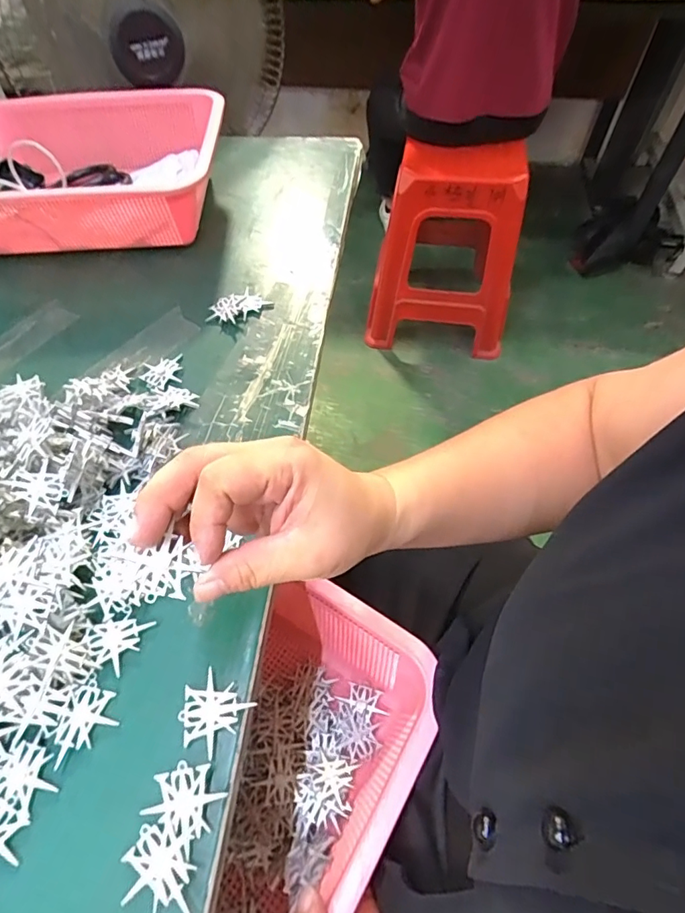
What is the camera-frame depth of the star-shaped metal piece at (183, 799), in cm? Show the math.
Edges: (208, 764), (175, 834)
Physical span across the line of sight ≈ 3.8 cm
Span in pixels = √((208 − 175)² + (834 − 764)²) = 77 px
Focal length ≈ 490 px
Distance from the camera = focal length × physical span / span in pixels = 490 × 3.8 / 77 = 24.2 cm
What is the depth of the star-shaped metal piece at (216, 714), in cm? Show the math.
Edges: (233, 682), (186, 747)
Physical span across the line of sight ≈ 4.3 cm
Span in pixels = √((233 − 186)² + (747 − 682)²) = 80 px
Distance from the camera = focal length × physical span / span in pixels = 490 × 4.3 / 80 = 26.3 cm
